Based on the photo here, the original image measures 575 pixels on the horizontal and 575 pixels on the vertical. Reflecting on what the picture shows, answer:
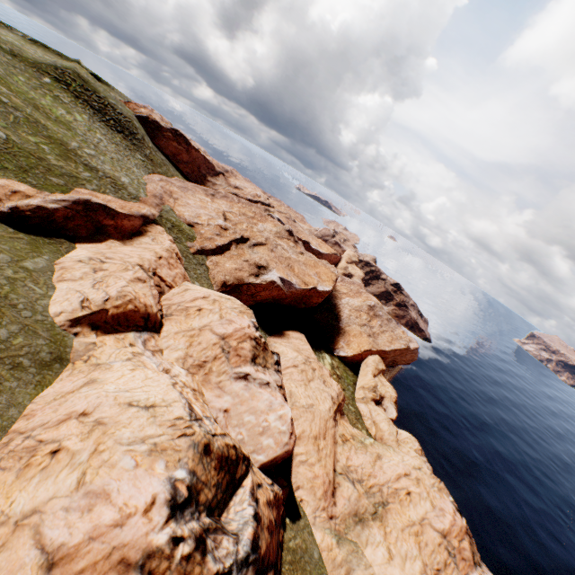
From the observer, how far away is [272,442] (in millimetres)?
20844

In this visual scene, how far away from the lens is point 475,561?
81.9 ft

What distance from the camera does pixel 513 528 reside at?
43344 millimetres

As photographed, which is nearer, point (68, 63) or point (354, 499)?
point (354, 499)

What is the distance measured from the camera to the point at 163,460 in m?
11.4

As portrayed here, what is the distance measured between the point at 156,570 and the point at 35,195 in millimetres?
28303

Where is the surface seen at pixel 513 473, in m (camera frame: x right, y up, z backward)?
(44.14, -36.24, -56.16)

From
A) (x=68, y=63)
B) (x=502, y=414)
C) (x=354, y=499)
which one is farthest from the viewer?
(x=502, y=414)

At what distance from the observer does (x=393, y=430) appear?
41531mm

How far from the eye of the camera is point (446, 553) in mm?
24031

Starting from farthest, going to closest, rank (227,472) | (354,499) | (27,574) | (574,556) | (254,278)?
1. (574,556)
2. (254,278)
3. (354,499)
4. (227,472)
5. (27,574)

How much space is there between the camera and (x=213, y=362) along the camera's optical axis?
23094mm

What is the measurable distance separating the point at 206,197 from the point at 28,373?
48.9 metres

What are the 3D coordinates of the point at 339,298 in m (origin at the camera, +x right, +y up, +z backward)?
(12.77, -2.78, -71.06)

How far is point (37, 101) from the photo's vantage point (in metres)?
37.5

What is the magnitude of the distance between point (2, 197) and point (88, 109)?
3599 cm

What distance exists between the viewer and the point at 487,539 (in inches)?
1534

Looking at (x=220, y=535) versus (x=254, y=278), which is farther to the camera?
(x=254, y=278)

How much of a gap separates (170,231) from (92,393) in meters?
29.7

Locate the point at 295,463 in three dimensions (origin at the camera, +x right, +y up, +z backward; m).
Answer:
(0.65, -14.94, -24.45)

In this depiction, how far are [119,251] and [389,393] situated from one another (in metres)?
45.2

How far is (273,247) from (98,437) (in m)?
43.9

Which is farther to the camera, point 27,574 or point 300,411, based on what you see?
point 300,411
